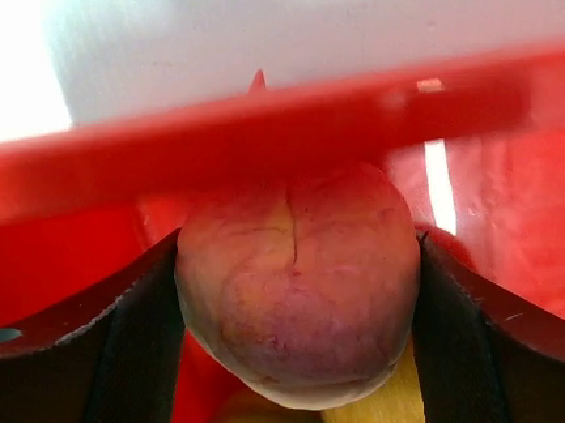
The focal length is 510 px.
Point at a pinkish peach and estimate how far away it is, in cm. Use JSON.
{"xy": [300, 302], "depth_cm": 10.3}
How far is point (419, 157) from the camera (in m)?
0.166
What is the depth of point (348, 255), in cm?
10.8
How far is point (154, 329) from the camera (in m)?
0.106
